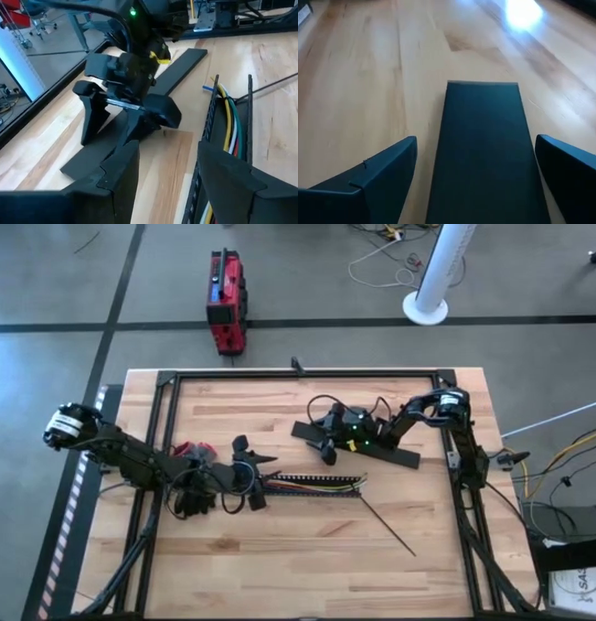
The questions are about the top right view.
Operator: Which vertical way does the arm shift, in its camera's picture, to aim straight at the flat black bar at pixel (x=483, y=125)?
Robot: Up.
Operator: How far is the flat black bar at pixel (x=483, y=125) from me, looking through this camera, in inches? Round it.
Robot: 4 in.
